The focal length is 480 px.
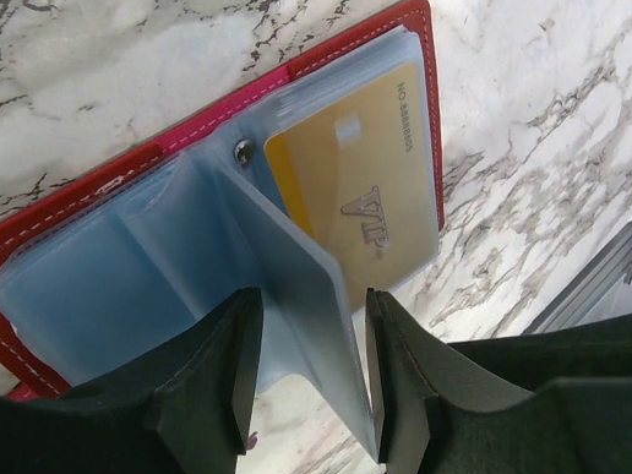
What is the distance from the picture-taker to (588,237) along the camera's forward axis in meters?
0.412

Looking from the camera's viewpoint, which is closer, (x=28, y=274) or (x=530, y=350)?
(x=28, y=274)

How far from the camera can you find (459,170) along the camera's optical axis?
225mm

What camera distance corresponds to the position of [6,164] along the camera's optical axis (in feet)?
0.341

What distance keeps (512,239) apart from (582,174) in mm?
90

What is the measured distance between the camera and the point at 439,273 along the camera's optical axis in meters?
0.254

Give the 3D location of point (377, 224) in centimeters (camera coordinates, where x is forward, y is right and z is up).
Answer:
(16.8, 2.2, 0.4)

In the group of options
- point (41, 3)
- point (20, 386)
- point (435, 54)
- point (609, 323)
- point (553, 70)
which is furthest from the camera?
point (553, 70)

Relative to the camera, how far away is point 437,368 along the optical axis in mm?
84

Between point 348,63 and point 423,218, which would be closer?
point 348,63

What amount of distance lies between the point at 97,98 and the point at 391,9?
9.5cm

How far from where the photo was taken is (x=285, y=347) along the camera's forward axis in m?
0.172

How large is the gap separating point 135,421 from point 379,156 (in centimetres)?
11.5

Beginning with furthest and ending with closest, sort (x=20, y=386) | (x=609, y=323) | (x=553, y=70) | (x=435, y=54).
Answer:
(x=553, y=70) > (x=435, y=54) > (x=609, y=323) > (x=20, y=386)

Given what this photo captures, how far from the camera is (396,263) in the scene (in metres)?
0.185

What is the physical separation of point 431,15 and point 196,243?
116 mm

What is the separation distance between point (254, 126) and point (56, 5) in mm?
51

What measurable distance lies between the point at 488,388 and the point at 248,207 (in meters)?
0.073

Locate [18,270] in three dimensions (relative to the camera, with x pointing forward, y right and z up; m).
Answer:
(0.107, -0.065, -0.007)

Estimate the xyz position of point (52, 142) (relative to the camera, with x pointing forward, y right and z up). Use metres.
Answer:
(0.108, -0.058, 0.021)

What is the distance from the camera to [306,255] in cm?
10.4

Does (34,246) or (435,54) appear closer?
(34,246)

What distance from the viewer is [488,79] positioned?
8.23 inches
